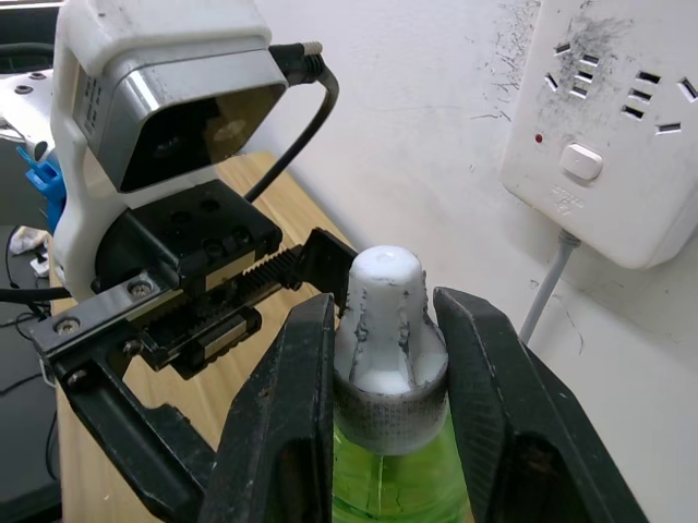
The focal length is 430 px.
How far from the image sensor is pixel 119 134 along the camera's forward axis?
0.092 m

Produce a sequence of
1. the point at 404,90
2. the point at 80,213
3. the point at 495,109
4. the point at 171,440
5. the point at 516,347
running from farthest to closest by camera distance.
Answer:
the point at 404,90 → the point at 495,109 → the point at 80,213 → the point at 171,440 → the point at 516,347

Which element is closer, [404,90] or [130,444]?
[130,444]

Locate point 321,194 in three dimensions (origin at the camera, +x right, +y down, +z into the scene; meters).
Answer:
(-0.036, -0.090, 0.559)

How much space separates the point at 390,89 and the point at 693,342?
10.66 inches

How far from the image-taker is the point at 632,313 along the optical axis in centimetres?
22.2

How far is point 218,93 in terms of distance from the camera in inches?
3.59

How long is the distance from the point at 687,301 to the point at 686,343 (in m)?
0.023

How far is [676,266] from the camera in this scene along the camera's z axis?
0.629 feet

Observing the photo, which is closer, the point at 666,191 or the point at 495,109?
the point at 666,191

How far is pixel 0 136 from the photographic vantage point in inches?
5.82

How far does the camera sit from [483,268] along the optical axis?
316 mm

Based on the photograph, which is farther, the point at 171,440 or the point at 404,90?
the point at 404,90

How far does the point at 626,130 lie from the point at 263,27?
15.0 cm

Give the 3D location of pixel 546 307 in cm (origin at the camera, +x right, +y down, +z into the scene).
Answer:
(12.7, 2.9, 27.2)

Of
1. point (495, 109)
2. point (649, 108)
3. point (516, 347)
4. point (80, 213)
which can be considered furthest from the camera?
point (495, 109)

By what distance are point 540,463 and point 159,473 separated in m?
0.073

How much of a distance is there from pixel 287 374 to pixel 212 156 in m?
0.083

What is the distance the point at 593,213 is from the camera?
19.5 centimetres

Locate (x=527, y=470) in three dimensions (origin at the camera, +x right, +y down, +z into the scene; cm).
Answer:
(2.6, 3.0, 6.1)

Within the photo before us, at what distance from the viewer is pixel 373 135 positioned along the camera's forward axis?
15.72 inches

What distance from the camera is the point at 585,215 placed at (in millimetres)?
199
